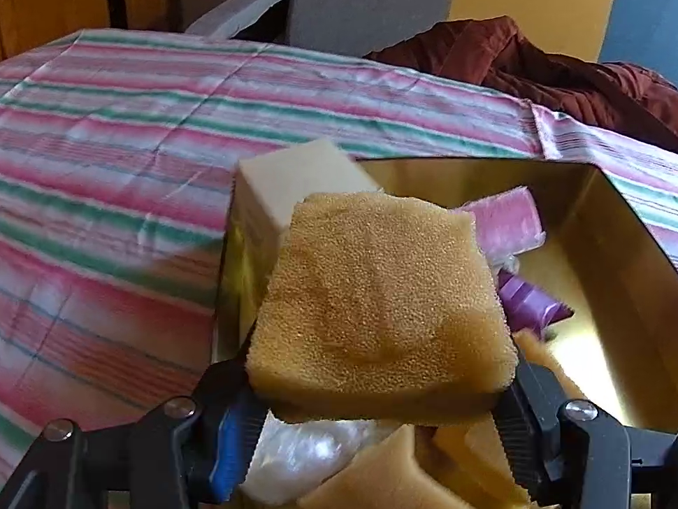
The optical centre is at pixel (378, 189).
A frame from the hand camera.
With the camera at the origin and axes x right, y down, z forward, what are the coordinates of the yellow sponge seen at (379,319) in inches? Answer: (0.0, 0.9, 3.6)
